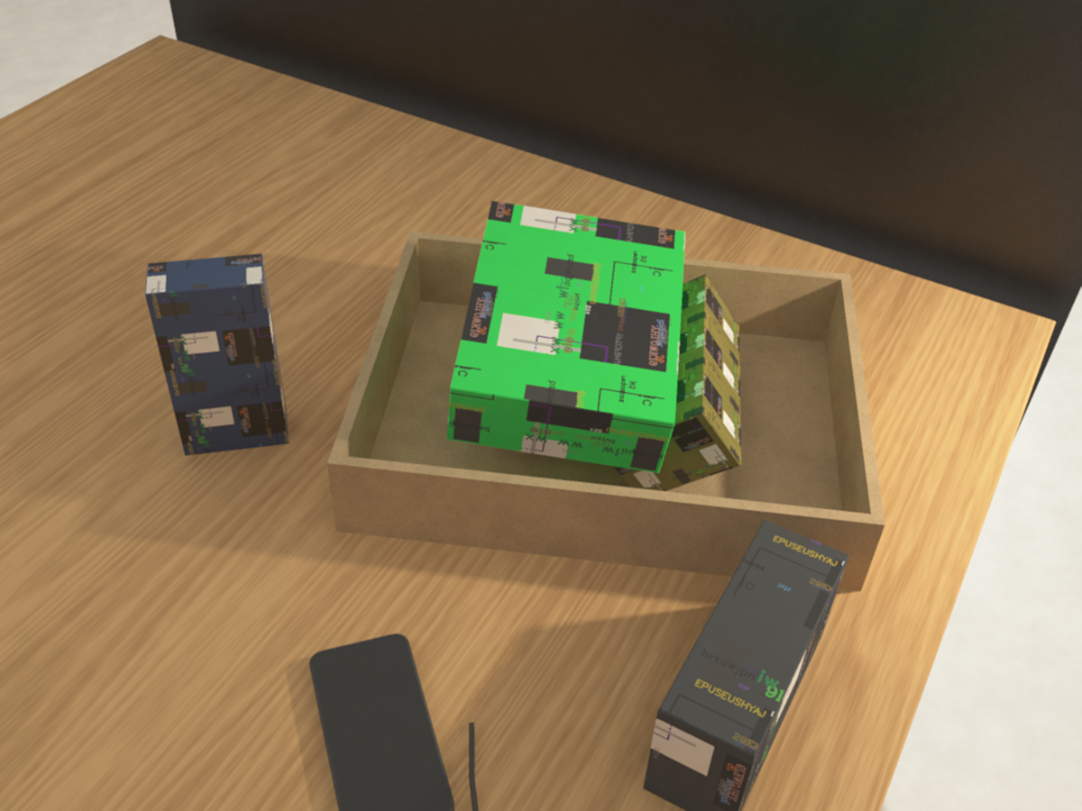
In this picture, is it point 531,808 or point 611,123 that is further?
point 611,123

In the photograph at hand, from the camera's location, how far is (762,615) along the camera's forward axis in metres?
0.723

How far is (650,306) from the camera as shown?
2.931 ft

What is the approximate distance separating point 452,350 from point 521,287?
0.552 feet

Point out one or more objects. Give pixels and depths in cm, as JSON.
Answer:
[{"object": "box", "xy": [571, 339], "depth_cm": 86.3}]

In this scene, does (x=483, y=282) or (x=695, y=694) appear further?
(x=483, y=282)

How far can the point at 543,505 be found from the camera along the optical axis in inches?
32.84

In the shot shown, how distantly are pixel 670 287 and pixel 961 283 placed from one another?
1.399ft

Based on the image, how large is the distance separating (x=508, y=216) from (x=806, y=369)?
0.310m

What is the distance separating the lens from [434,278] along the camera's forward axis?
107.3 centimetres

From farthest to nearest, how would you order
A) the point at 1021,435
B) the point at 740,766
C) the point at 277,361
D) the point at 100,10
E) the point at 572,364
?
the point at 100,10
the point at 1021,435
the point at 277,361
the point at 572,364
the point at 740,766

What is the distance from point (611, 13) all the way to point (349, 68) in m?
0.382

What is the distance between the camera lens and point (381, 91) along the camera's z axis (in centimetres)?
141.1

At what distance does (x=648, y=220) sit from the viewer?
121.3 centimetres

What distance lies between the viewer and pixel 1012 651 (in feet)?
6.320

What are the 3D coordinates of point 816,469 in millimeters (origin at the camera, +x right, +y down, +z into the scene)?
(227, 52, 946)

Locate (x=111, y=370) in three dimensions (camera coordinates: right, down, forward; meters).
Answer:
(-0.378, -0.031, 1.008)

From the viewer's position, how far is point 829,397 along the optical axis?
1012 mm
